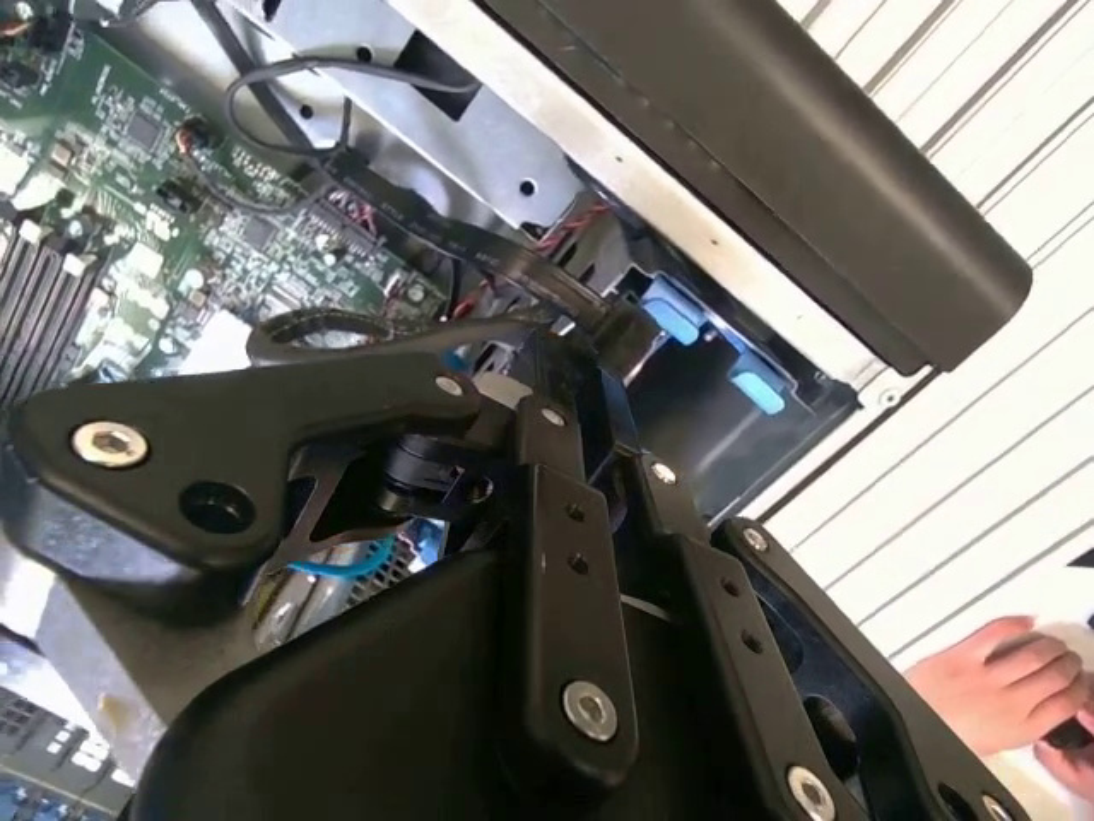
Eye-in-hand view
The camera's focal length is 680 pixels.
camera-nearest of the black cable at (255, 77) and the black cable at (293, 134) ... black cable at (255, 77)
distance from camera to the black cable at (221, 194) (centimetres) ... 29.2
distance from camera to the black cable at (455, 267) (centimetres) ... 30.8
